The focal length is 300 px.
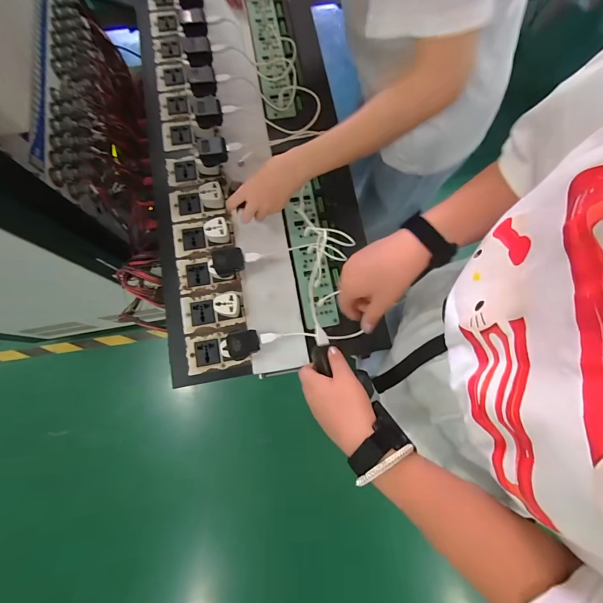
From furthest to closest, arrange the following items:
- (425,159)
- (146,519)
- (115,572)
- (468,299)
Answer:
(146,519) > (115,572) > (425,159) > (468,299)

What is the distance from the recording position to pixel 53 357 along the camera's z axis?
4.254 ft

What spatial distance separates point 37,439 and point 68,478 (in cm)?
20.4

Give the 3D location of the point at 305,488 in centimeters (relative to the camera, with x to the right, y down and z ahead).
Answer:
(1.7, 72.0, 116.2)

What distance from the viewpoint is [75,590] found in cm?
89.3

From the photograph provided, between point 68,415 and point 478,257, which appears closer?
point 478,257

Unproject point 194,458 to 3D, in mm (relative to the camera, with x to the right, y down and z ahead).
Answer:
(-433, 636, 1220)

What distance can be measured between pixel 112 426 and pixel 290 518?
0.83 m

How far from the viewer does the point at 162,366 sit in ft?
4.75

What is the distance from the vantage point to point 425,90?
370 millimetres

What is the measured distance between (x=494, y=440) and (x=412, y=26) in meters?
0.42

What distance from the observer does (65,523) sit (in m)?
1.04

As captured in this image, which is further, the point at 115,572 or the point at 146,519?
the point at 146,519

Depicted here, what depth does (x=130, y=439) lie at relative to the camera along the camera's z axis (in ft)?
4.15

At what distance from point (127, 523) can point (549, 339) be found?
1.35m

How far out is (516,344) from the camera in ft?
0.72

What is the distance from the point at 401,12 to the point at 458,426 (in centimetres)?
46.3

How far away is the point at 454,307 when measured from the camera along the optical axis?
0.972 feet

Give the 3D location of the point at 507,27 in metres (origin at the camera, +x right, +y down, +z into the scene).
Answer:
(0.287, -0.380, 0.420)

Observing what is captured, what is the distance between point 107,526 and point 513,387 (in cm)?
134.8

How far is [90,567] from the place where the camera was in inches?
36.91

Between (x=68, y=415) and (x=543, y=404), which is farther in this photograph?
(x=68, y=415)

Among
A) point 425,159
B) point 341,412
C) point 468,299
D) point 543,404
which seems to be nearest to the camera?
point 543,404
